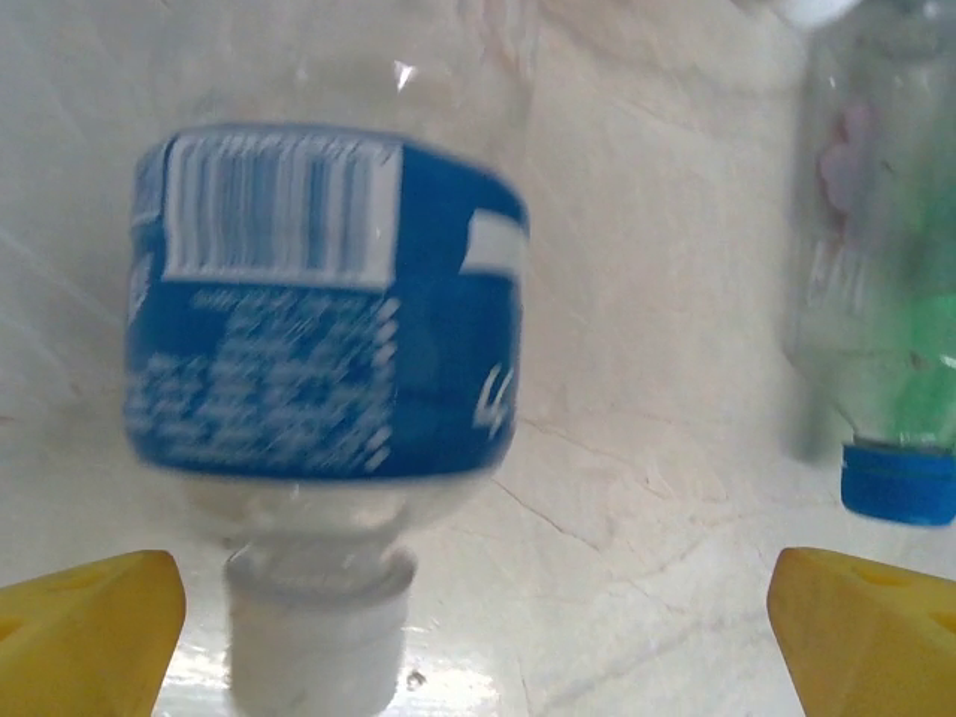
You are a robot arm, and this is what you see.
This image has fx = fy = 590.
Prompt: From the spot where the gripper fingertips meet, where is the blue label? I want three numbers in cm, along the camera axes x right, y down, z forward.
Response: (-1.8, -3.8, -2.4)

Prompt: With axes x right, y down, z forward, give the vector in cm that goes from the camera to the blue-labelled plastic bottle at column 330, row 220.
Response: (-1.6, -1.6, 6.8)

